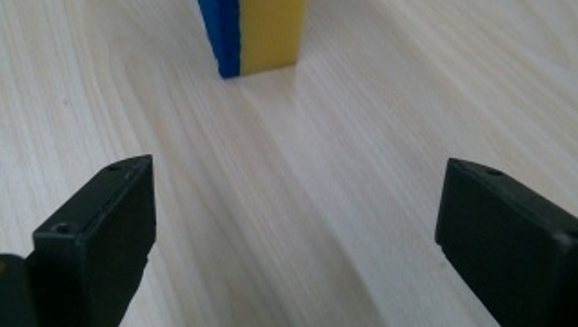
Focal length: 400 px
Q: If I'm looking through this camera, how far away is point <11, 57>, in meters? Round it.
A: Roughly 0.16m
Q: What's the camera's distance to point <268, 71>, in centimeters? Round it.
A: Roughly 17cm
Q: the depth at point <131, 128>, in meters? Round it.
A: Roughly 0.15m
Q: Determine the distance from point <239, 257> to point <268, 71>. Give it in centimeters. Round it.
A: Roughly 8cm
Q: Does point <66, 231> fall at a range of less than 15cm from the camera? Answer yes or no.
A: Yes
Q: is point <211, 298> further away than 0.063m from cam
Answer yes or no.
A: Yes
